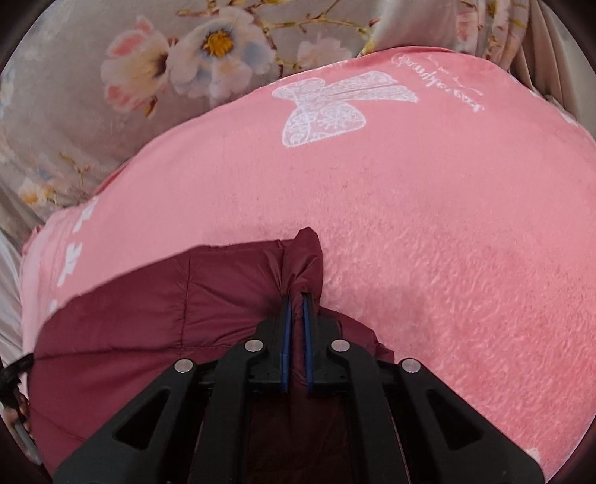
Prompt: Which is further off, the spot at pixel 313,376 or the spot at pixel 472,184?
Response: spot at pixel 472,184

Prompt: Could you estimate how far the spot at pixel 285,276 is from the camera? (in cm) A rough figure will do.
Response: 14

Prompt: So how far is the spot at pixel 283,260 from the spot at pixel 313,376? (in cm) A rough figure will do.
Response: 9

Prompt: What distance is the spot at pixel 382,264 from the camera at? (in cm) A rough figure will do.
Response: 14

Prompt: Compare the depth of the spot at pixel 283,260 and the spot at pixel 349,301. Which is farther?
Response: spot at pixel 283,260

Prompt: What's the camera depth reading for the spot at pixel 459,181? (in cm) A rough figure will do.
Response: 16

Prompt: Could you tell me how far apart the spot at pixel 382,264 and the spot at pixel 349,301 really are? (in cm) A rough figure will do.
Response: 3

